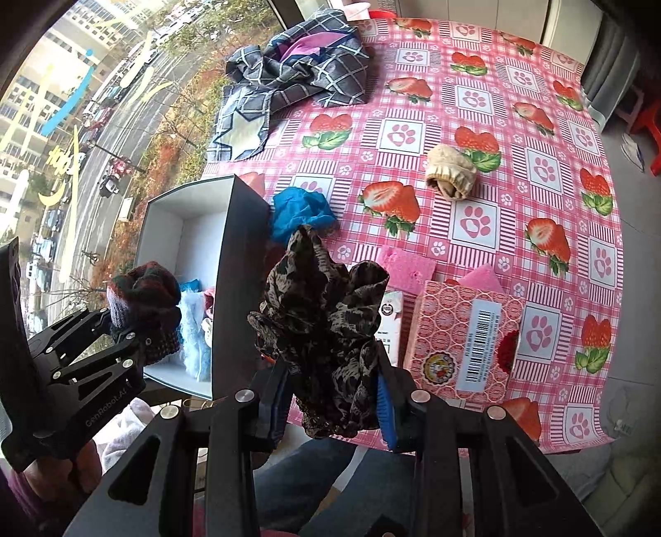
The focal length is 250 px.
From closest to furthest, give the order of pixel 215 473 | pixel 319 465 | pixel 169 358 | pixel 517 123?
pixel 215 473, pixel 517 123, pixel 169 358, pixel 319 465

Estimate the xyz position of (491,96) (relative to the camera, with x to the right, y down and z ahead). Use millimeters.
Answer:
(290, -342, 304)

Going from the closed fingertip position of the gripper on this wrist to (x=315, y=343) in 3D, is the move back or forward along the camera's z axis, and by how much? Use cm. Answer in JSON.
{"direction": "back", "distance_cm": 2.6}

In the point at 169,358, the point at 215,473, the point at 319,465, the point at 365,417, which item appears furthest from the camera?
the point at 319,465

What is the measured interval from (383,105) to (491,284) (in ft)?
1.11

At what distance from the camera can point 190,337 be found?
1.067ft

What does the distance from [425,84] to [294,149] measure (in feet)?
0.91

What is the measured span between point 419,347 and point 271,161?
0.38m

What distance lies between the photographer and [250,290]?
33.9 centimetres

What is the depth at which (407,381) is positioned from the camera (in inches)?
3.36

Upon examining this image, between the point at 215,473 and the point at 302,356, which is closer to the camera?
the point at 215,473

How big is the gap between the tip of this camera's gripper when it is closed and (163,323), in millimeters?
123

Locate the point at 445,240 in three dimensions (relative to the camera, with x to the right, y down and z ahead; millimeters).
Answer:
(145, -54, 303)

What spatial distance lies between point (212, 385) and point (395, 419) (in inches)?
9.94

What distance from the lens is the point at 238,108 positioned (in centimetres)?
37.3

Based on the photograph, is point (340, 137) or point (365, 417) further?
point (340, 137)

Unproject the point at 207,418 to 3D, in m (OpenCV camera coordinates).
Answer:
(-0.040, 0.043, 0.065)

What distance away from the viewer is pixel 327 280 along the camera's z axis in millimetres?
102

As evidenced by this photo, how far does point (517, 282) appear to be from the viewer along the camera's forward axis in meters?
0.27

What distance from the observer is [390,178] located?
1.102ft

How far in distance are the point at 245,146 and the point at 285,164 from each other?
108 mm

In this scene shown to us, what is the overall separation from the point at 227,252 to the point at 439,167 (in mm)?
283

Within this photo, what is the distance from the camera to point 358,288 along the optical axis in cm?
10.4

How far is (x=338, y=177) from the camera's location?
0.36m

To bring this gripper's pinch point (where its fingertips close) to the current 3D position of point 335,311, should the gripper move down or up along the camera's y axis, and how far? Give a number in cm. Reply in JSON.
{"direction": "up", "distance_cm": 2.5}

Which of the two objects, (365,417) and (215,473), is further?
(365,417)

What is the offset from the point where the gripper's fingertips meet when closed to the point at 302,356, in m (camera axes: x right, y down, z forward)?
(-0.014, -0.006, -0.028)
